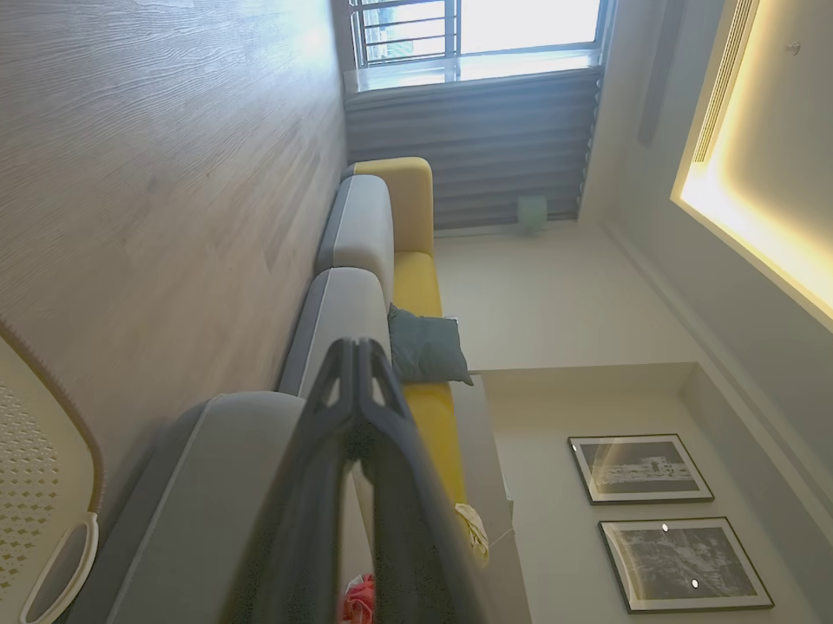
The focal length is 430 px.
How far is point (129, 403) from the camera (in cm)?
72.5
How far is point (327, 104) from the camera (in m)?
2.61
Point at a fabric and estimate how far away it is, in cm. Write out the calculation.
Pixel: (499, 131)
Endpoints: (471, 80), (487, 224)
Apparent size = √((487 - 471)² + (224 - 80)²) = 145 px
Actual size ≈ 116.3 cm
Depth = focal length · actual size / apparent size = 430 · 116.3 / 145 = 344.9 cm
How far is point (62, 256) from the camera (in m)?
0.60
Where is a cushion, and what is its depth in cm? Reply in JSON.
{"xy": [357, 243], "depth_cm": 201.1}
